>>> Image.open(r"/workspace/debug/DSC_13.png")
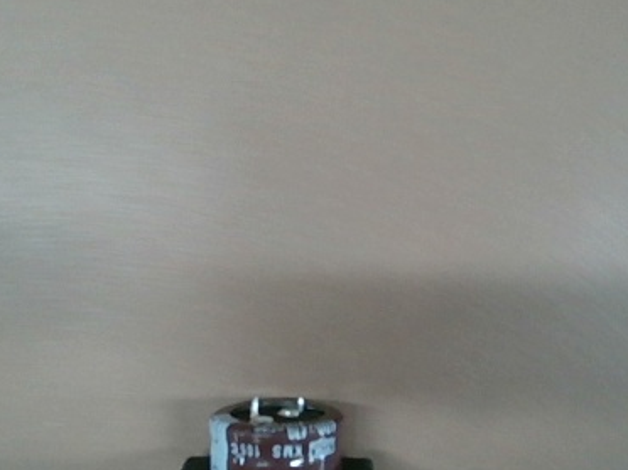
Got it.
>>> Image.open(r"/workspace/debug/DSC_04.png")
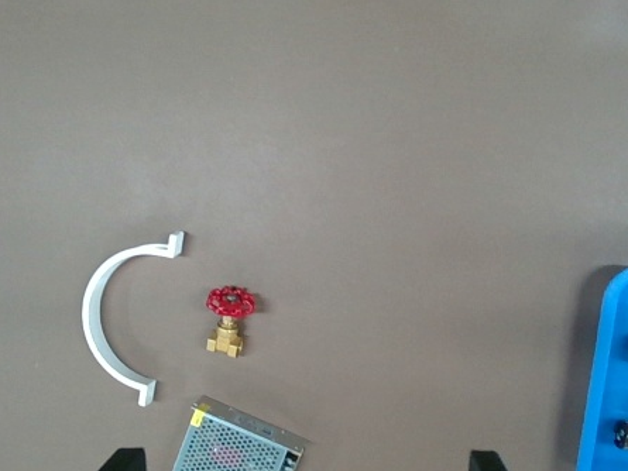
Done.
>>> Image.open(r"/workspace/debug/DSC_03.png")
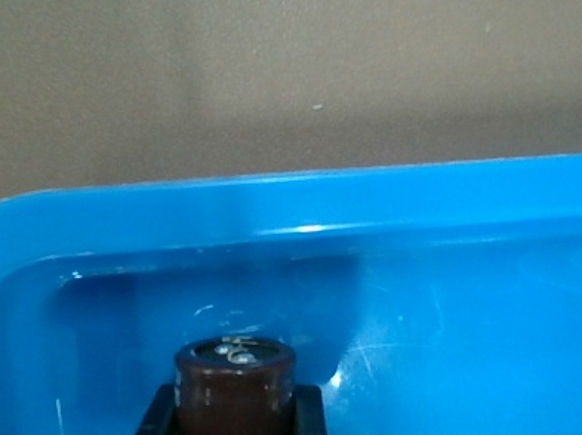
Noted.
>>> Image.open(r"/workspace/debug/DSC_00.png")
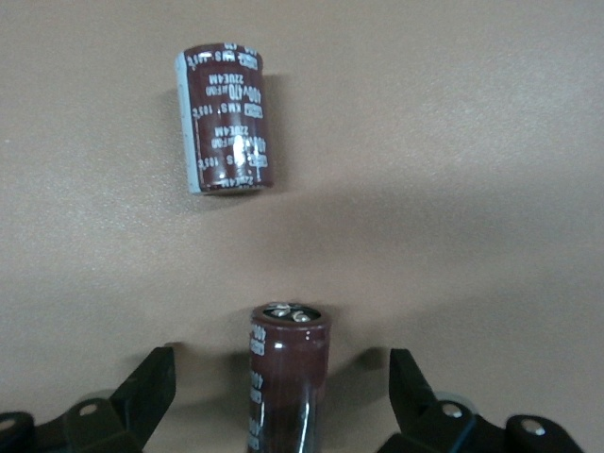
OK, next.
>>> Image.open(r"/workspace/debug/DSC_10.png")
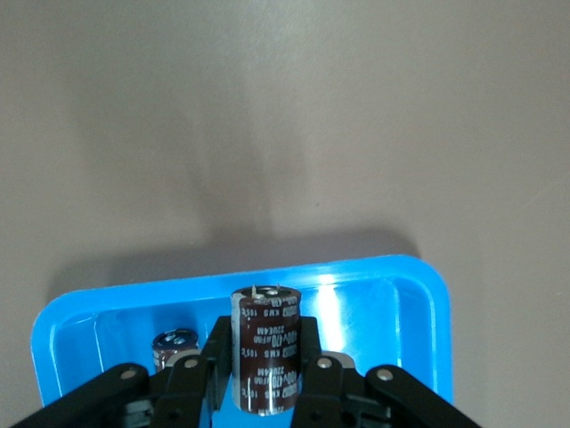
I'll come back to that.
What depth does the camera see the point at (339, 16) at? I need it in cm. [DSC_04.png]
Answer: 58.5 cm
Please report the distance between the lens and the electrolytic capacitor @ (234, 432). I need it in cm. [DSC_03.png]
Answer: 12.2 cm
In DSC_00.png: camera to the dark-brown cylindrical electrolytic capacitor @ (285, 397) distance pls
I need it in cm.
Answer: 12.3 cm
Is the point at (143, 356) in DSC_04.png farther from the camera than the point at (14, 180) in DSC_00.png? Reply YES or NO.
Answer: YES
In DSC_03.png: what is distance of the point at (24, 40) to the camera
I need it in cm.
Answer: 14.1 cm
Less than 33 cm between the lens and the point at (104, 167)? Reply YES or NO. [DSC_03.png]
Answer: YES
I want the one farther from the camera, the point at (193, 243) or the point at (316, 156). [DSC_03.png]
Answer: the point at (316, 156)
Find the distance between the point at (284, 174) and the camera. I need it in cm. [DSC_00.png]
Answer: 14.6 cm
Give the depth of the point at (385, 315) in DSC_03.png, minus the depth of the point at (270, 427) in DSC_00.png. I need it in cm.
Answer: 3.9 cm
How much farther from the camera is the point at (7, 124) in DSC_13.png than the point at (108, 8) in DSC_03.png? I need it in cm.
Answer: 2.3 cm
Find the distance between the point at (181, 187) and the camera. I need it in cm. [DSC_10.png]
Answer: 23.1 cm
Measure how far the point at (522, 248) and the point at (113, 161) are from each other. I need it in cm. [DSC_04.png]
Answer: 45.7 cm
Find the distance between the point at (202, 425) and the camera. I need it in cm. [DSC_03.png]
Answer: 12.3 cm
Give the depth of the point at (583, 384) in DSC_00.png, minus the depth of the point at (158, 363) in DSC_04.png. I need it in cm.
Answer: -47.4 cm
